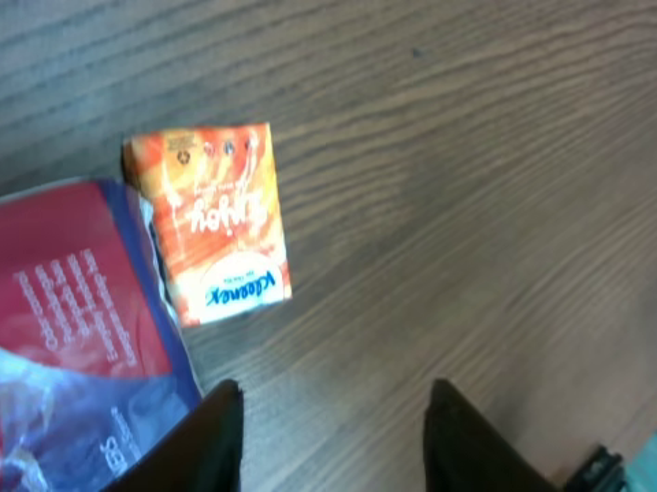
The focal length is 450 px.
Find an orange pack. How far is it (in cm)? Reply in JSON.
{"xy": [203, 171], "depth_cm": 16.3}
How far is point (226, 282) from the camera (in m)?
0.17
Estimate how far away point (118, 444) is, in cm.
13.4
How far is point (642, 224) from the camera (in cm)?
38.9
